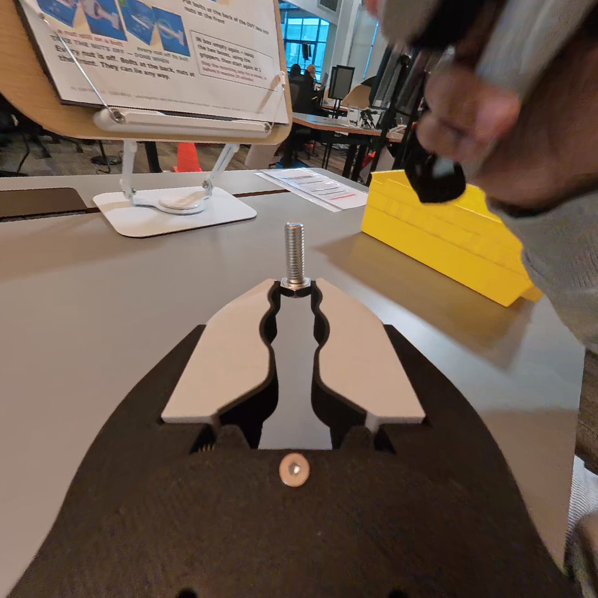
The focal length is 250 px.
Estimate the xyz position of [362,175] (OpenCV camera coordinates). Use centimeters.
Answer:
(82.2, -159.7, 325.4)

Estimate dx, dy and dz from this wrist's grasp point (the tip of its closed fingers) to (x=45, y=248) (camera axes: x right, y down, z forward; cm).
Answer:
(-29.4, -5.0, 14.8)

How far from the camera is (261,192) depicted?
57.5 cm

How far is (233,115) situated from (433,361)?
0.39 m

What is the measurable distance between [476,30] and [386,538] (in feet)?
0.58

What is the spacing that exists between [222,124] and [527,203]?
32.8 cm

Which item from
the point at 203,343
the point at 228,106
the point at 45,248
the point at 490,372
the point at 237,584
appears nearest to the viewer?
the point at 237,584

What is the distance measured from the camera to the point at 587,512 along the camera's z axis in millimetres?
225

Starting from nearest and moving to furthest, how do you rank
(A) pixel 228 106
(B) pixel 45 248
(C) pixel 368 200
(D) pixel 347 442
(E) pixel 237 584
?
(E) pixel 237 584 < (D) pixel 347 442 < (B) pixel 45 248 < (A) pixel 228 106 < (C) pixel 368 200

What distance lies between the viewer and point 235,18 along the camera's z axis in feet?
1.03

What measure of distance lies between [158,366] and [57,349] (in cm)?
19.5

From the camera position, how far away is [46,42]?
21.3 centimetres

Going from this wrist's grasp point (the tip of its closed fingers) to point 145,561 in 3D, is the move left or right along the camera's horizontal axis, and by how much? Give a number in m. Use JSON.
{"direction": "left", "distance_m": 0.023}

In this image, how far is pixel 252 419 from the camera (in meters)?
0.07

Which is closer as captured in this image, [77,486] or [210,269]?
[77,486]

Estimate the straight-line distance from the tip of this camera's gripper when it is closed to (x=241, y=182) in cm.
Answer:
54.2

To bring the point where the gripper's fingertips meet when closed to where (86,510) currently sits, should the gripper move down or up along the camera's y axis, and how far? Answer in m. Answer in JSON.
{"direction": "down", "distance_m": 0.050}

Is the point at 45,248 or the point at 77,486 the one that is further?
the point at 45,248

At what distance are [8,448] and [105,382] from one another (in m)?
0.05

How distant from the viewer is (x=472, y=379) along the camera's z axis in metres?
0.25

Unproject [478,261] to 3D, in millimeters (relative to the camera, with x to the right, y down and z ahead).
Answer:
(257, -54, 358)

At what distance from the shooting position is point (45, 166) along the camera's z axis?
230.3 centimetres

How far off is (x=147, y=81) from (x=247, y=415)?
35.5cm

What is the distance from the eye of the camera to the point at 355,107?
2.38 metres

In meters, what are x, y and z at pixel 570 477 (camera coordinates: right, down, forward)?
(0.206, 0.135, 0.190)

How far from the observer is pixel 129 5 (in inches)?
9.63

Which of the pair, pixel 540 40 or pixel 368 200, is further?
pixel 368 200
